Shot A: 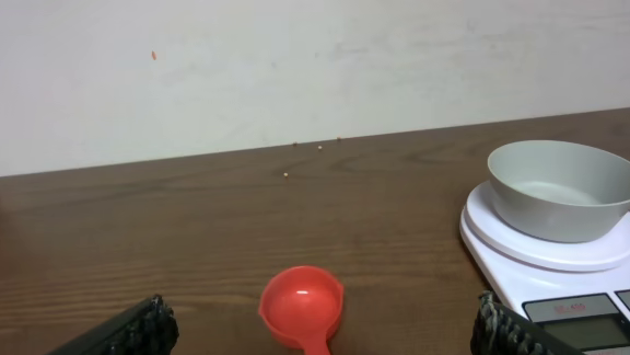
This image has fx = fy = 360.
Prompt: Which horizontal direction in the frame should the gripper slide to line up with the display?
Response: right

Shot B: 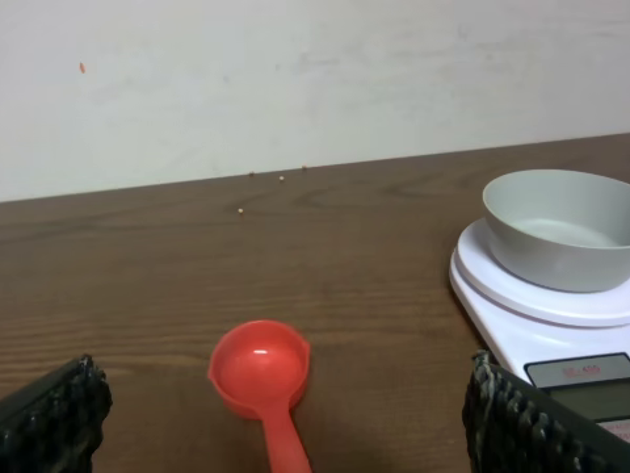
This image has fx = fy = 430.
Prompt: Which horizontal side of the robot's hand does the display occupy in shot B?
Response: right

